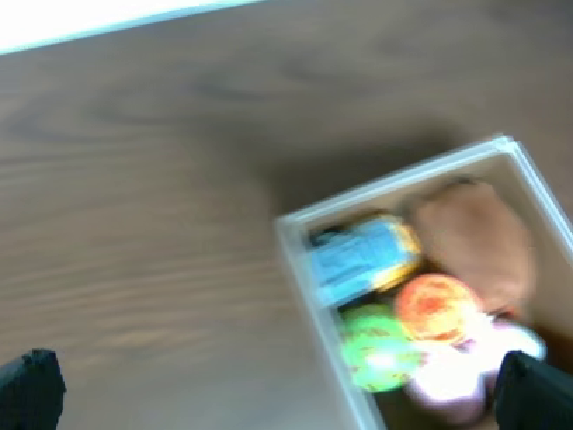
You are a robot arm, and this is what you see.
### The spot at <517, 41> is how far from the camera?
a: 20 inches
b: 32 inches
a

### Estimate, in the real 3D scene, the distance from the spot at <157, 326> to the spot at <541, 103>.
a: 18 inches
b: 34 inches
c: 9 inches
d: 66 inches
a

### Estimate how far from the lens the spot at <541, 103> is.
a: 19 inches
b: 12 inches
a

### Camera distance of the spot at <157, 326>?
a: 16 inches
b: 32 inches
a

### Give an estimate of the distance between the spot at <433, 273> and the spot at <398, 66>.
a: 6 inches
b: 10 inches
b

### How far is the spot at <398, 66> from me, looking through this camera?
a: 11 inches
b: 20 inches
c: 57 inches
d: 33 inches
b

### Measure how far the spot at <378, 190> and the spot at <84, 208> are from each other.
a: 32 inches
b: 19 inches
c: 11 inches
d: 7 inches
c

